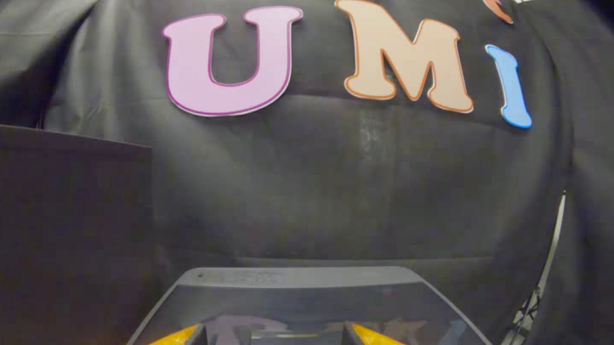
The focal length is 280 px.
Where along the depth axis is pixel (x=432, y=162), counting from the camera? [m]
about 0.552 meters
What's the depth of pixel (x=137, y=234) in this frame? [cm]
about 29.2 centimeters
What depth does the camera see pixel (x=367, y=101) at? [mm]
about 539 millimeters
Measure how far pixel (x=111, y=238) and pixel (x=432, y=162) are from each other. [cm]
about 57.7 centimeters
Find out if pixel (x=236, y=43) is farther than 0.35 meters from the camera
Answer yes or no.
yes
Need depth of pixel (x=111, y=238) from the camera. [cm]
about 23.6 centimeters
